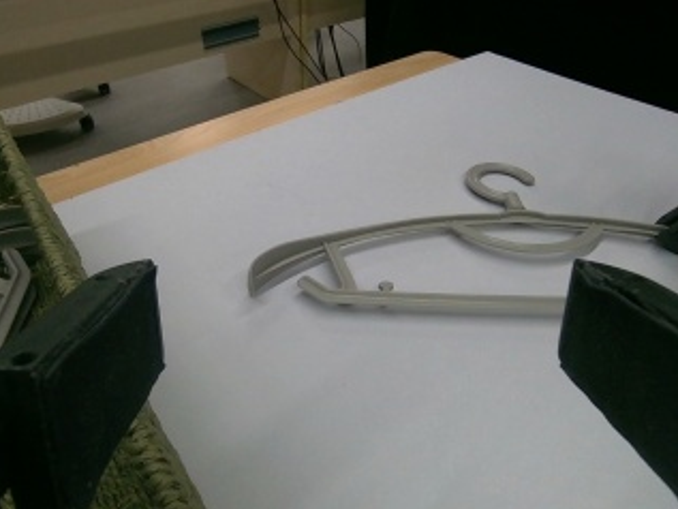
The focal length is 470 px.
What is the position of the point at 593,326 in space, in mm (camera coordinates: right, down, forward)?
(46, 13, 87)

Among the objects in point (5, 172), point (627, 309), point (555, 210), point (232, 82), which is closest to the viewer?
point (627, 309)

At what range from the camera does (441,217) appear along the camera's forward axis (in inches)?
14.88

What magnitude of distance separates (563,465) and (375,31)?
1579 mm

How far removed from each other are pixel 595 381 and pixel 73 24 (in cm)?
149.8

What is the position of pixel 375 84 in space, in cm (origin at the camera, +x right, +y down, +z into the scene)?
(4.8, -23.0, 63.1)

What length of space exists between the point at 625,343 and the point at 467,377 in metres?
0.206

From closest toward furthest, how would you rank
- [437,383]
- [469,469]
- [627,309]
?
[627,309]
[469,469]
[437,383]

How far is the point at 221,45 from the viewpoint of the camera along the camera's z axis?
1510 mm

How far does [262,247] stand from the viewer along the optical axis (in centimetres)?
35.7

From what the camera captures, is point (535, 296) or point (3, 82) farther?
point (3, 82)

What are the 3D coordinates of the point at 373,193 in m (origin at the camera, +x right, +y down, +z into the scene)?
(0.029, -0.054, 0.413)

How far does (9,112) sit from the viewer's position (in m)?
1.601

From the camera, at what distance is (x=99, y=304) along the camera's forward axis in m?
0.072

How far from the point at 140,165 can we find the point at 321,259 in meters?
0.252

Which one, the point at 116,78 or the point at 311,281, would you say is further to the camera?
the point at 116,78

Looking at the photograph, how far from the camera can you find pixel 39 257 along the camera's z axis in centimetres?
32.8

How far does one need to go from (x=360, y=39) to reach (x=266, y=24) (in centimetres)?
68.0

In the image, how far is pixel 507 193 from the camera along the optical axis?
41.0 centimetres

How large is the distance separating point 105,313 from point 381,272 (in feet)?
0.904

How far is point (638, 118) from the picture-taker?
52.9 centimetres

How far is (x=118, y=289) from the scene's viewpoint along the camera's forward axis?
7.8cm

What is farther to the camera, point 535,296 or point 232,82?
point 232,82
